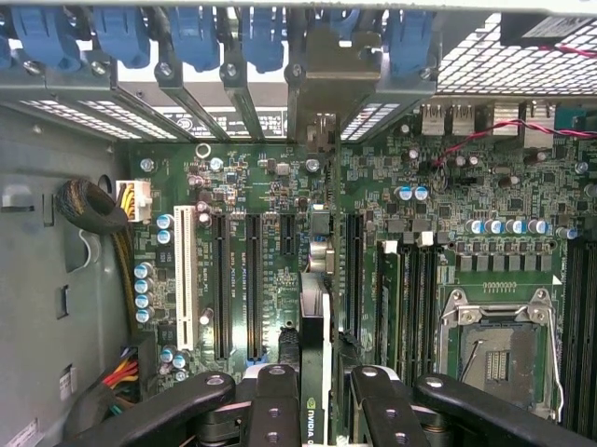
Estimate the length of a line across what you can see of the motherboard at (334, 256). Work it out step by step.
True size ~ 27.4 cm
Endpoints: (136, 242), (566, 274)
Size in pixels = sqrt((566 - 136)**2 + (274 - 242)**2) = 431 px
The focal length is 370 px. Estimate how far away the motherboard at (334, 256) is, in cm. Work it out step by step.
Distance from the camera = focal length * true size / size in pixels = 370 * 27.4 / 431 = 23.5 cm
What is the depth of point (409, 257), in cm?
22.7
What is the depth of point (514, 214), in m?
0.23
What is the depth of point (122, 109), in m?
0.14
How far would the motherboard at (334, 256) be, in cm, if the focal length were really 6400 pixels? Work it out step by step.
Distance from the camera = focal length * true size / size in pixels = 6400 * 27.4 / 431 = 406.9 cm
